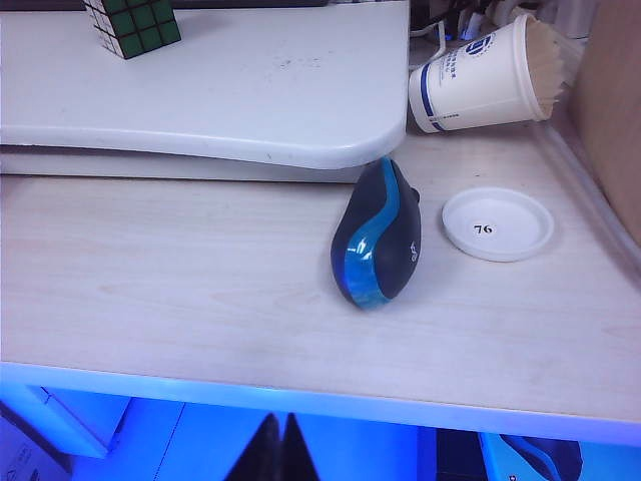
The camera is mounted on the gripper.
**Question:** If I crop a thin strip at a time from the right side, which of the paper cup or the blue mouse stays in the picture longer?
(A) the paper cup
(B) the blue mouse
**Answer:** B

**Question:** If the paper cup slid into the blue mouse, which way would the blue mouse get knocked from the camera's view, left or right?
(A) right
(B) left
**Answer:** B

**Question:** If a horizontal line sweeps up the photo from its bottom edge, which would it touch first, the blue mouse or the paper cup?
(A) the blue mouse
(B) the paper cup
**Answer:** A

